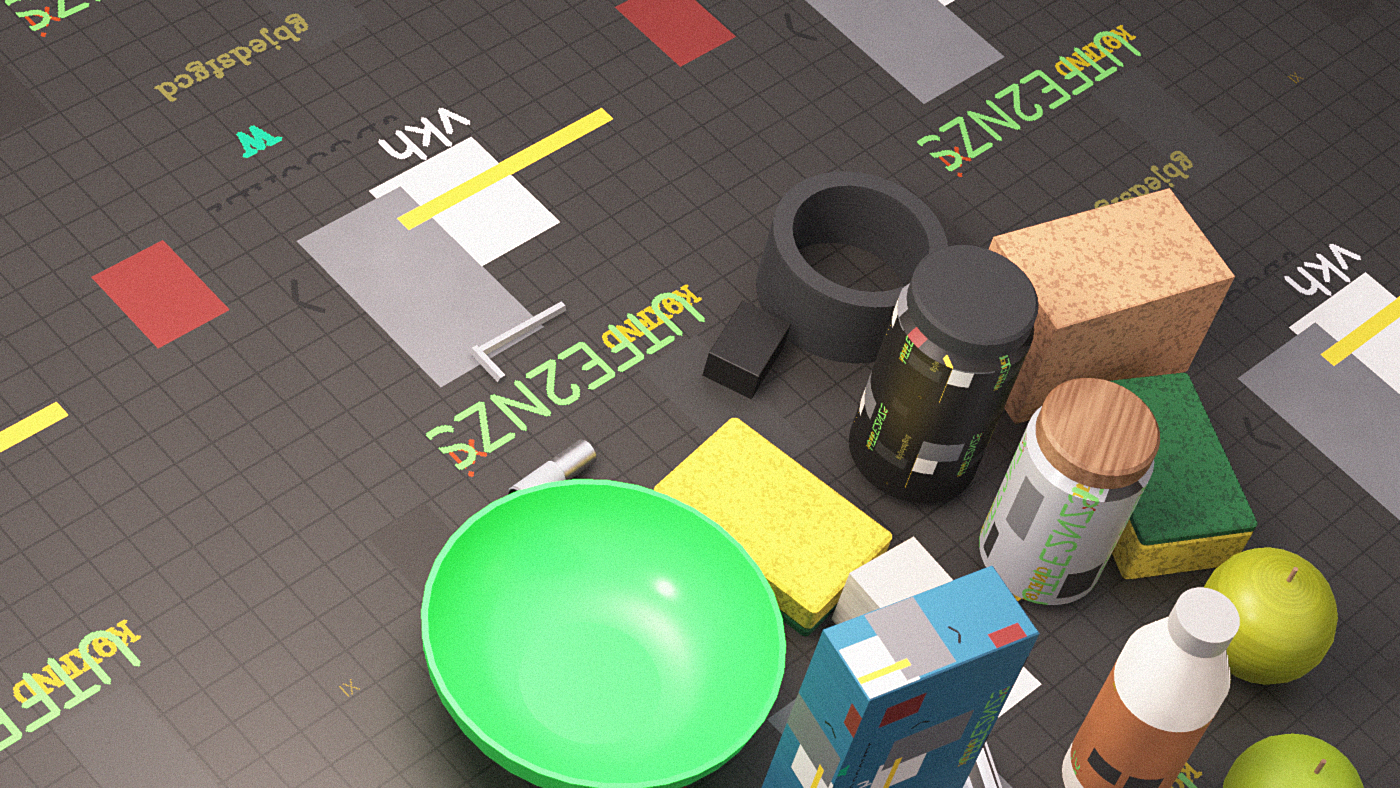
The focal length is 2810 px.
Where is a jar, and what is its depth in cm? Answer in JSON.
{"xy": [943, 373], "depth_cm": 139.0}
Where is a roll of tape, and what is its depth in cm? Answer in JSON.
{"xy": [852, 222], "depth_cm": 156.9}
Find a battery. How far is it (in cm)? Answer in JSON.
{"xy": [560, 466], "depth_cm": 143.3}
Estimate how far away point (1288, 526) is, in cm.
151.5
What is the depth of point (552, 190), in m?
1.569
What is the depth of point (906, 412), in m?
1.422
